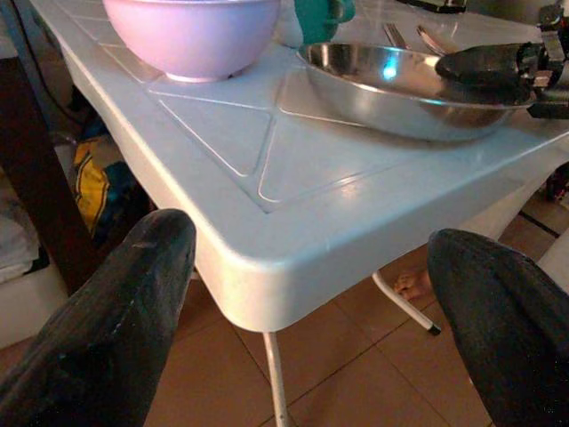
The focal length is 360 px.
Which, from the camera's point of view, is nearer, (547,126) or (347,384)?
(547,126)

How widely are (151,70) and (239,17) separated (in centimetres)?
10.8

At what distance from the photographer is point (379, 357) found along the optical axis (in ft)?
2.952

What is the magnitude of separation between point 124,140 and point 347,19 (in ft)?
0.855

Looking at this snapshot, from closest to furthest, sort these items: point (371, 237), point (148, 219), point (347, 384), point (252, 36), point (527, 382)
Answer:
point (527, 382)
point (148, 219)
point (371, 237)
point (252, 36)
point (347, 384)

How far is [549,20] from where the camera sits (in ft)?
0.750

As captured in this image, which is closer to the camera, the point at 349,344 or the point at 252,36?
the point at 252,36

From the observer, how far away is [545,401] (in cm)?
6.0

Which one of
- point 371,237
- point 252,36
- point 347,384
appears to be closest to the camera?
point 371,237

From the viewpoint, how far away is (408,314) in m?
0.939

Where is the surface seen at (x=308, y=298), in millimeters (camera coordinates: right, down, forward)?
(10, 43, 179)

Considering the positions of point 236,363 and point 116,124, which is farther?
point 236,363

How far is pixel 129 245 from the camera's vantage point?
0.076m

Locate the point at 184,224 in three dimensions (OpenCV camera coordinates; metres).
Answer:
(-0.027, 0.004, 0.094)

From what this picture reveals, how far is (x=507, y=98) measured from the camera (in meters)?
0.264

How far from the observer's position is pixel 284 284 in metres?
0.161

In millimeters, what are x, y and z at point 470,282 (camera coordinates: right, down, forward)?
(41, 16, 81)

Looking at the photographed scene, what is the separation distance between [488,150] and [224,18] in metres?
0.206

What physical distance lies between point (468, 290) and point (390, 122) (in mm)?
169

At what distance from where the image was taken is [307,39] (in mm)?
402

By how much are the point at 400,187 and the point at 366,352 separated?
79.8cm

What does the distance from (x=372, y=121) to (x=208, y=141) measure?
0.352 ft

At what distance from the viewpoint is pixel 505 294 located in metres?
0.070
